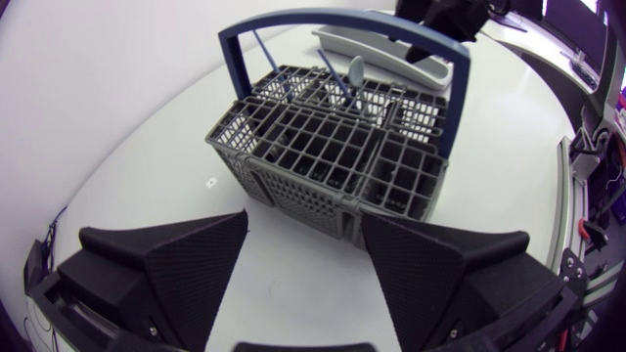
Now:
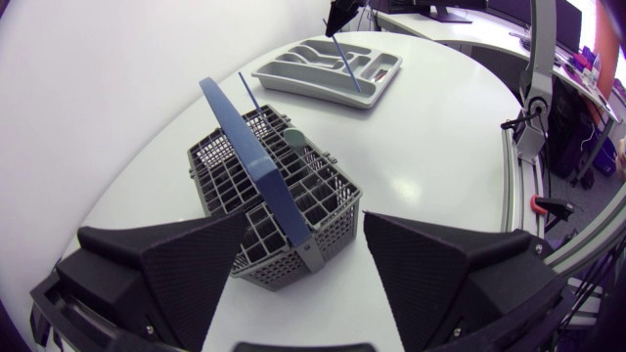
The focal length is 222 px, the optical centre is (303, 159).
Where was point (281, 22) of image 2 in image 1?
out of view
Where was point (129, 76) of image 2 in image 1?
[172, 17]
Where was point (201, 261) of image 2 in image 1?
on the gripper
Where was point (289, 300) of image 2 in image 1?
[342, 295]
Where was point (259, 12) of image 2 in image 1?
out of view
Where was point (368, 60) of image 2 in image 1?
hidden
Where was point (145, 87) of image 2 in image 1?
[188, 31]
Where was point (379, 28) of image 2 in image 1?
hidden
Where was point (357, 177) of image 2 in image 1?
hidden
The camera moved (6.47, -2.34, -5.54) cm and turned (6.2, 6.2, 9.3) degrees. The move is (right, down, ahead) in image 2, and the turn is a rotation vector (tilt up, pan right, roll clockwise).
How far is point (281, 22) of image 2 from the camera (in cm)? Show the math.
Match in image 1: out of view, so can't triangulate
Depth by eye: about 88.8 cm
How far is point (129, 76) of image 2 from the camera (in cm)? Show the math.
Match in image 1: (172, 17)
Lens distortion: too large to triangulate
Depth by eye: about 47.0 cm
